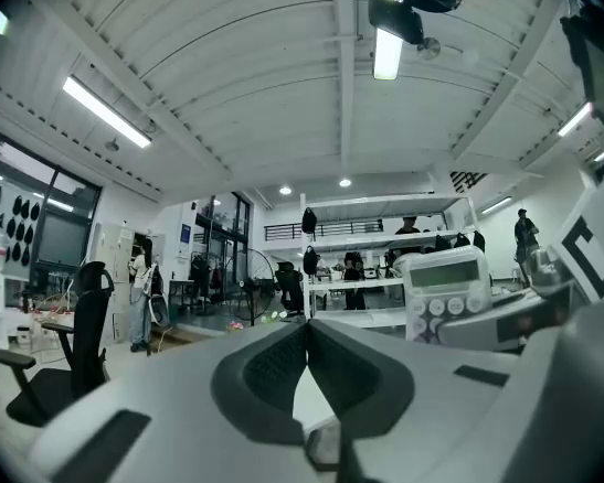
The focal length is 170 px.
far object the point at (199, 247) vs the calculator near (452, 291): point at (199, 247)
